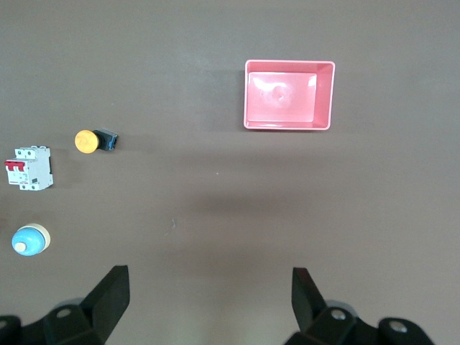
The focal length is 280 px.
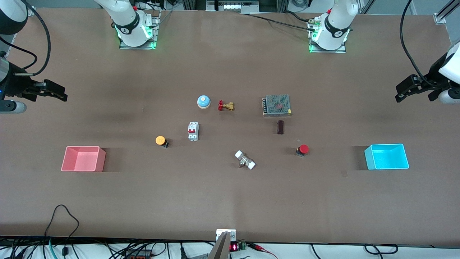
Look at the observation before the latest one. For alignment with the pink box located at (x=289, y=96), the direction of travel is right.
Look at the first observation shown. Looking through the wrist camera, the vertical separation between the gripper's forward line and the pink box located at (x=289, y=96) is 16.3 cm up.
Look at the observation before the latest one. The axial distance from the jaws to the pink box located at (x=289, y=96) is 37.7 cm.
